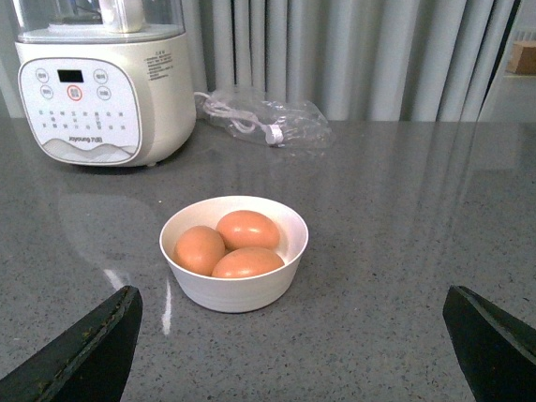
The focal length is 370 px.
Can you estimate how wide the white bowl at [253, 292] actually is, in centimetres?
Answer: 11 cm.
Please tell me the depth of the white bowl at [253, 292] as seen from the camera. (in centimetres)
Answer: 27 cm.
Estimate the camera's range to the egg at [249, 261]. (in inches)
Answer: 11 in.
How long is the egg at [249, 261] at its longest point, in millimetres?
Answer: 50 mm.
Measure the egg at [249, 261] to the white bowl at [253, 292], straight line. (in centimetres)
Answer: 2 cm.
